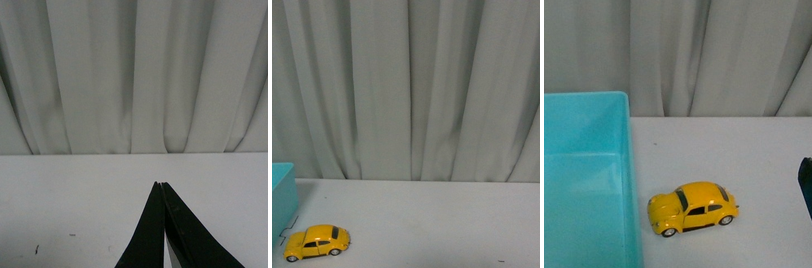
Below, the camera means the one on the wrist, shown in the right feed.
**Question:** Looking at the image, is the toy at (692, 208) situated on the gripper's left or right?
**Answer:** Right

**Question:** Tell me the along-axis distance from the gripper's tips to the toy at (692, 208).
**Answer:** 170mm

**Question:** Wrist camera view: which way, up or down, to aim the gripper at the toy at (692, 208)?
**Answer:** Down

